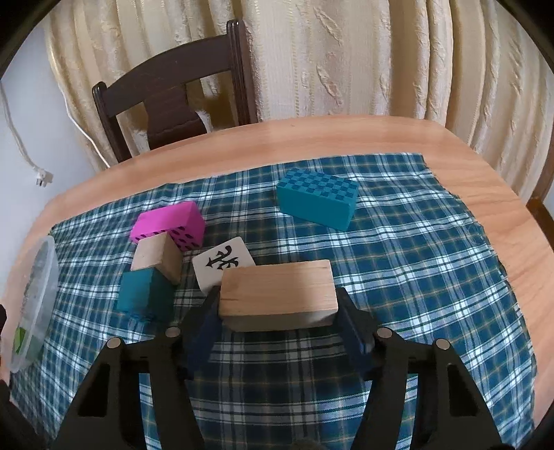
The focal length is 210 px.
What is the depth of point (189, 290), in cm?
14.1
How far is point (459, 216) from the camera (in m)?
0.147
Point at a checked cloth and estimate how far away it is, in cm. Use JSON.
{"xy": [414, 260], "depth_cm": 13.2}
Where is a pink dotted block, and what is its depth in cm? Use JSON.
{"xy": [183, 222], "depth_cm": 14.8}
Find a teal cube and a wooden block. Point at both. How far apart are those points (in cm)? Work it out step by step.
Teal cube: at (147, 294), depth ~ 11.0 cm
Wooden block: at (291, 296), depth ~ 10.2 cm
Difference across the image ~ 8.7 cm
Depth difference = 11.0 - 10.2 = 0.8 cm
Distance = sqrt(difference across the image**2 + depth difference**2) = sqrt(8.7**2 + 0.8**2) = 8.7 cm
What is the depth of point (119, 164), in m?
0.356
